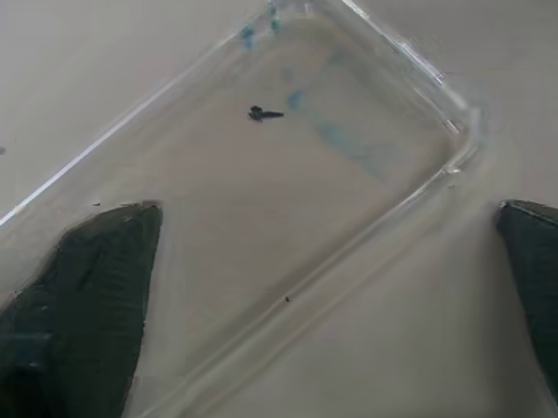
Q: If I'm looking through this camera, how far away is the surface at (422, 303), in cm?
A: Somewhere near 9.6 cm.
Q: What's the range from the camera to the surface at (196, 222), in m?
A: The depth is 0.109 m.
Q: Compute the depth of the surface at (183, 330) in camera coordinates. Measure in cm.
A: Approximately 10.1 cm.
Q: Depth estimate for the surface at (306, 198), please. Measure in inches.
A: Maybe 4.2 in.
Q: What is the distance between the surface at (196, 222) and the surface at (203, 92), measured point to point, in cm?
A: About 3.0 cm, straight-line.
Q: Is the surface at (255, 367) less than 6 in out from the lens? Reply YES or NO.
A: YES.
